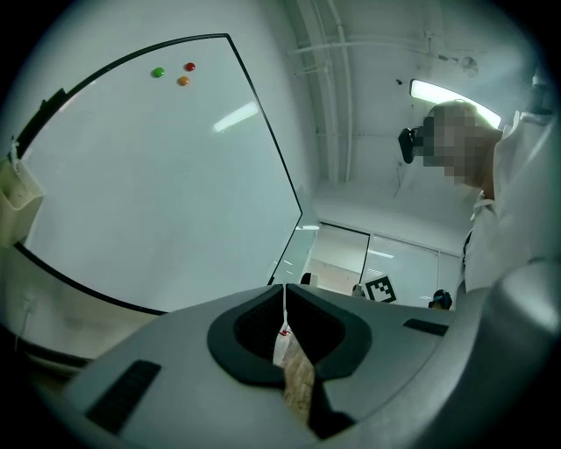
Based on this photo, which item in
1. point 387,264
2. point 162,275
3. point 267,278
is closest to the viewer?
point 162,275

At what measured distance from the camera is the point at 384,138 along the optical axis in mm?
1651

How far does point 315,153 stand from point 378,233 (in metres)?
1.824

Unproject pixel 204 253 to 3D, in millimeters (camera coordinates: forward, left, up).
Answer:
(433, 279, -113)

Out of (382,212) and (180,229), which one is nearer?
(180,229)

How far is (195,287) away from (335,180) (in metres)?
2.715

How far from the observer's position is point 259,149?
22.16 inches

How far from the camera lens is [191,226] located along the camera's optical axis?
1.239ft

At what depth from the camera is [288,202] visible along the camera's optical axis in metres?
0.901

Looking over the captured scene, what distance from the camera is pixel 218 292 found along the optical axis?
1.680 feet

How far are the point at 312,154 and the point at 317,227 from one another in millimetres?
1300

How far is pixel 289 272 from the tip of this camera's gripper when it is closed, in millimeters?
1632

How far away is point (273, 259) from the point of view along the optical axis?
878mm

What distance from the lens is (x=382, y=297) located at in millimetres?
194

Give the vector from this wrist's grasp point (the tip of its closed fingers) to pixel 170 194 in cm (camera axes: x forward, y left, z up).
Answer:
(19.4, 32.0, 13.1)

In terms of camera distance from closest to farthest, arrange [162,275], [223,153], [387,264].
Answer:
[162,275], [223,153], [387,264]

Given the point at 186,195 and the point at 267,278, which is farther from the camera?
the point at 267,278

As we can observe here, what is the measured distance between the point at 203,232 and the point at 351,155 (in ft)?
9.050

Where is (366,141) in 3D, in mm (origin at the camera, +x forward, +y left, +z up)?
(1855, -1469, 1390)

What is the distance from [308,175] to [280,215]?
1.587 meters

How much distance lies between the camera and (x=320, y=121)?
74.62 inches

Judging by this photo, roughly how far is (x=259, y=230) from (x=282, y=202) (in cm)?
25.1

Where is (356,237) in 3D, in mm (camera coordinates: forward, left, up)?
(2123, -1296, -268)

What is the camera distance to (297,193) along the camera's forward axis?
1712mm

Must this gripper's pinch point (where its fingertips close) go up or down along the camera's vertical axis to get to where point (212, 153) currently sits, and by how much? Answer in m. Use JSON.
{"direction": "up", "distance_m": 0.283}

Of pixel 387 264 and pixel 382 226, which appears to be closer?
pixel 387 264

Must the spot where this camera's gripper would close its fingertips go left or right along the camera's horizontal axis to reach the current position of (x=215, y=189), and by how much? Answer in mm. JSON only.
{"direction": "left", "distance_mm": 241}
